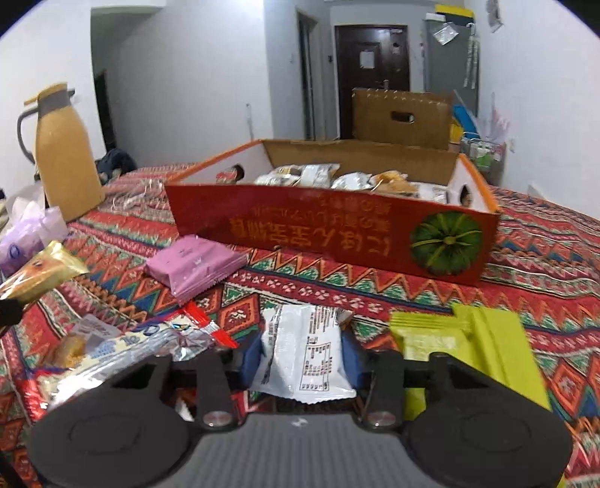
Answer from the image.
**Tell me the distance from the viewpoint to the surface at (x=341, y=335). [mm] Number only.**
127

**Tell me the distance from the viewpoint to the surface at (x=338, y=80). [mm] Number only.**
3724

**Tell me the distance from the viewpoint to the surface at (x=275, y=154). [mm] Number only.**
441

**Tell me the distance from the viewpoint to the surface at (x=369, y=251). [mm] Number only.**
227

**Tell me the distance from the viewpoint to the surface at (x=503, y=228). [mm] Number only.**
286

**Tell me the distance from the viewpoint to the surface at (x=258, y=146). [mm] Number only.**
425

